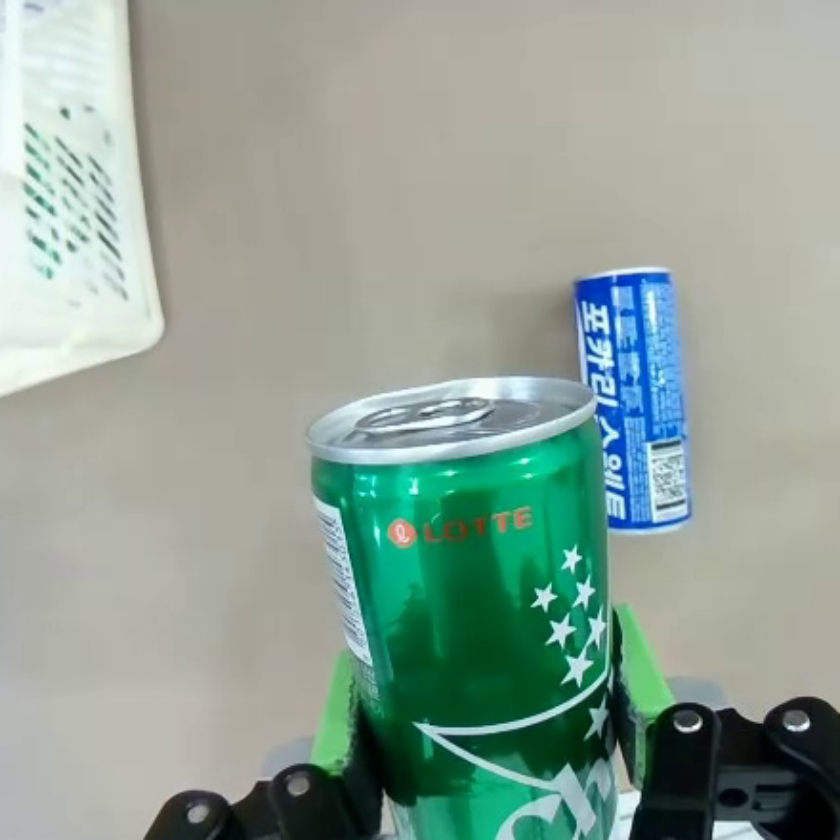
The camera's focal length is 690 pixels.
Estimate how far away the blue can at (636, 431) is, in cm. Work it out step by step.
Actual size ≈ 13.0 cm
Opposite edges: (622, 269), (646, 531)
Apparent size = √((646 − 622)² + (531 − 269)²) = 263 px
Depth = focal length × actual size ÷ apparent size = 690 × 13.0 ÷ 263 = 34.1 cm
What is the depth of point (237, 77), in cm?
35.1
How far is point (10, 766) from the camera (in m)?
0.422
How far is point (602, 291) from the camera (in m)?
0.325
